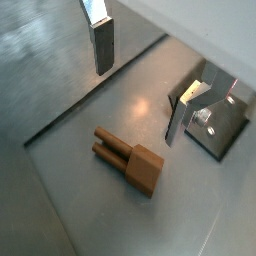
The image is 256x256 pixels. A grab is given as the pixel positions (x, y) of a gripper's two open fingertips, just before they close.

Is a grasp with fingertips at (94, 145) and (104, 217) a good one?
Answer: No

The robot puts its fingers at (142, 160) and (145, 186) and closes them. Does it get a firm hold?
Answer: No

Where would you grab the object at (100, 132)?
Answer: [[120, 137], [137, 204]]

